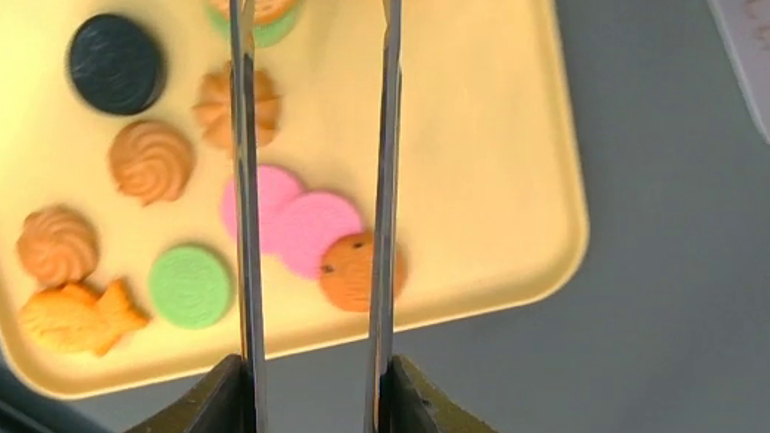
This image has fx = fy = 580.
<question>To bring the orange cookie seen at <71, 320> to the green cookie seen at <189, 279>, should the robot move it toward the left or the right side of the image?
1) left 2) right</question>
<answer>2) right</answer>
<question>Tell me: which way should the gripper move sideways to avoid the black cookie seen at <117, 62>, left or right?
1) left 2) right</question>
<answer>2) right</answer>
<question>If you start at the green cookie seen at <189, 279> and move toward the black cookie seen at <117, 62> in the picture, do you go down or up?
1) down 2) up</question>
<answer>2) up</answer>
